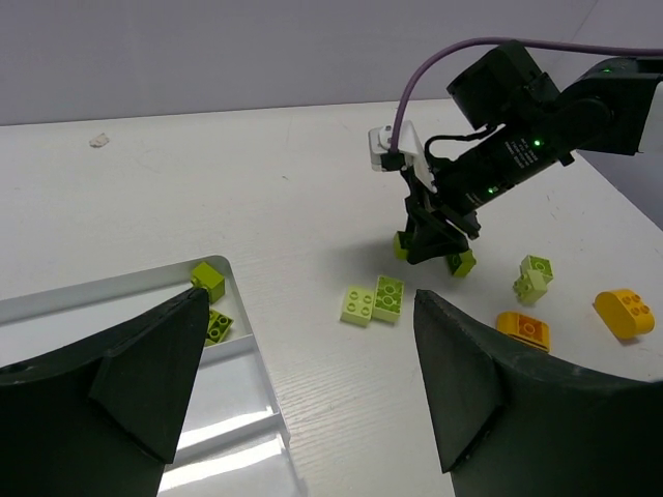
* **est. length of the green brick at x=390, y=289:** 2 inches
